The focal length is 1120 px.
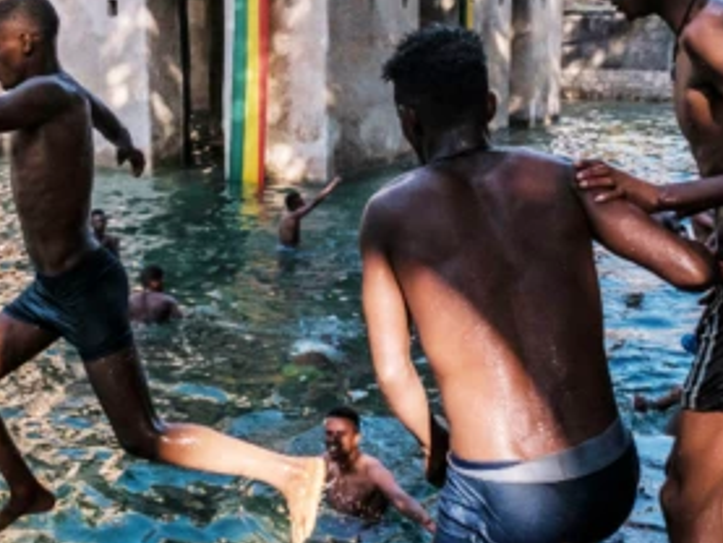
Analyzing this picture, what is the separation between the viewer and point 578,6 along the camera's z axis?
115 ft

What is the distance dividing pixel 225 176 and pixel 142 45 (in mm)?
2648

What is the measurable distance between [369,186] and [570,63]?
1698 centimetres

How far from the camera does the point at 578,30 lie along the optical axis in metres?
33.6

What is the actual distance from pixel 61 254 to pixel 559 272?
2.75m

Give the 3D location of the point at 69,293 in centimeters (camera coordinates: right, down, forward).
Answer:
(-132, 10, 500)

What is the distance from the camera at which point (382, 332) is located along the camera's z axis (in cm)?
307

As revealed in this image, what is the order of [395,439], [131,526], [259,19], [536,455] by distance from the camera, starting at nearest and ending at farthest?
[536,455] < [131,526] < [395,439] < [259,19]

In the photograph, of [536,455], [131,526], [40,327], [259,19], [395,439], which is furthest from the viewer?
[259,19]

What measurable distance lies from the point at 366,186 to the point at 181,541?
496 inches

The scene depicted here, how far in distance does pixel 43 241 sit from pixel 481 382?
267 centimetres

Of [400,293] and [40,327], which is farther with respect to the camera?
[40,327]

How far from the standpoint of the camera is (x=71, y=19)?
19544 millimetres

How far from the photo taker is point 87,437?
7950mm

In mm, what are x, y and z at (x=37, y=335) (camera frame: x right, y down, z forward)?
(-1481, 293, 5070)

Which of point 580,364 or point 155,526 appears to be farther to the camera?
point 155,526

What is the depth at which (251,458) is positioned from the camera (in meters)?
5.18

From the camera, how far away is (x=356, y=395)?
8.77m

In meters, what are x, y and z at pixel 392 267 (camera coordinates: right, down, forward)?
(0.08, -0.01, 3.06)

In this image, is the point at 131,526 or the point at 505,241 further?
the point at 131,526

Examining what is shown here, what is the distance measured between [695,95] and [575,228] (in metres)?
0.74

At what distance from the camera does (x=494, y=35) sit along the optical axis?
23.8 m

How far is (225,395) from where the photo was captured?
28.7 ft
